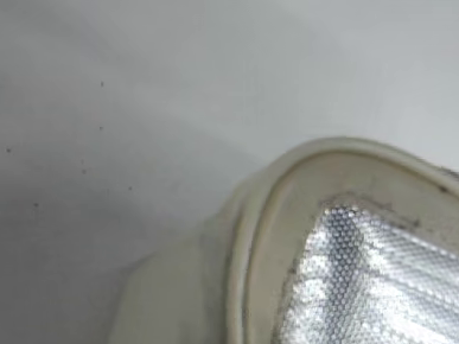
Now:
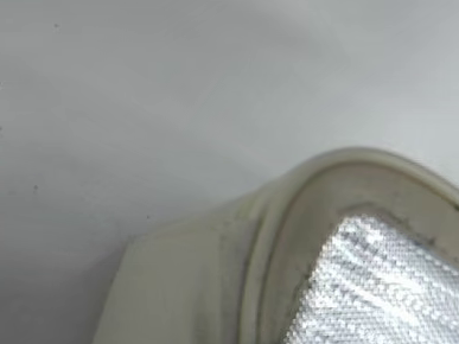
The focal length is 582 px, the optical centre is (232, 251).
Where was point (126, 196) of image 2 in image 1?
[220, 193]
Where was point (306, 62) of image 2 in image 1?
[397, 78]
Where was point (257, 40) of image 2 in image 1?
[354, 52]
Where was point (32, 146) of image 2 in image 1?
[135, 134]
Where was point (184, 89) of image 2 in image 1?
[282, 93]
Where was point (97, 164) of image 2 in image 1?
[196, 158]
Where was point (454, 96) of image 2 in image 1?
out of view
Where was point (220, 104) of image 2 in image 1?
[314, 111]
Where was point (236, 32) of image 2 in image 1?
[334, 42]
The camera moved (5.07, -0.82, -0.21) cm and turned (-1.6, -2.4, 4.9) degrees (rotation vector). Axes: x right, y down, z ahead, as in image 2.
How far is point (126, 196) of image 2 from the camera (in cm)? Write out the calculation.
Match in image 1: (220, 193)
Lens distortion: small
Corrected for the turn = (220, 193) rotated by (1.6, 2.4, -4.9) degrees = (239, 177)
Disparity in x = 239 − 126 = 113 px
Pixels from centre = 239 − 232 = 7 px
Depth = (focal length × move right − pixels from centre × move ahead) ÷ disparity = (582 × 5.07 − 7 × (-0.21)) ÷ 113 = (2950.74 − (-1.47)) ÷ 113 = 2952.21 ÷ 113 = 26.1 cm
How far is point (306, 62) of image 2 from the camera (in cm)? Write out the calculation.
Match in image 1: (397, 78)
Lens distortion: small
Corrected for the turn = (397, 78) rotated by (1.6, 2.4, -4.9) degrees = (409, 43)
Disparity in x = 409 − 306 = 103 px
Pixels from centre = 409 − 232 = 177 px
Depth = (focal length × move right − pixels from centre × move ahead) ÷ disparity = (582 × 5.07 − 177 × (-0.21)) ÷ 103 = (2950.74 − (-37.17)) ÷ 103 = 2987.91 ÷ 103 = 29.0 cm
